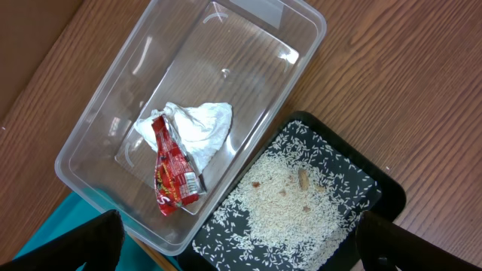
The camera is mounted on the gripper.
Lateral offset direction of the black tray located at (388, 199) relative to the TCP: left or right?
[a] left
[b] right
b

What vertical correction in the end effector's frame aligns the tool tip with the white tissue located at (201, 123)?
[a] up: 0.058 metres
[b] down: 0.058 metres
b

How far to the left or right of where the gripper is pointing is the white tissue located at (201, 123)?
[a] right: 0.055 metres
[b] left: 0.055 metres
b

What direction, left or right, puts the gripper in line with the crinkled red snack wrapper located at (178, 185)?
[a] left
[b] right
a

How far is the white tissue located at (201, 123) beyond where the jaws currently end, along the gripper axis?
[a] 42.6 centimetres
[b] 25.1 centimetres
b

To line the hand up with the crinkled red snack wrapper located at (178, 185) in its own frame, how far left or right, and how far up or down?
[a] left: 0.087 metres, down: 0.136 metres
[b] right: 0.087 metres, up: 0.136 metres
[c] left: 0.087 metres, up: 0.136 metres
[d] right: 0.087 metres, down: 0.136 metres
a

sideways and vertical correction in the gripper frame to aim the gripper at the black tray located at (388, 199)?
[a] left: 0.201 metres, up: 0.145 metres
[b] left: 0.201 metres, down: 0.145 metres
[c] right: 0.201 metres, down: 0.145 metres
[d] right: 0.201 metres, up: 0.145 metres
c

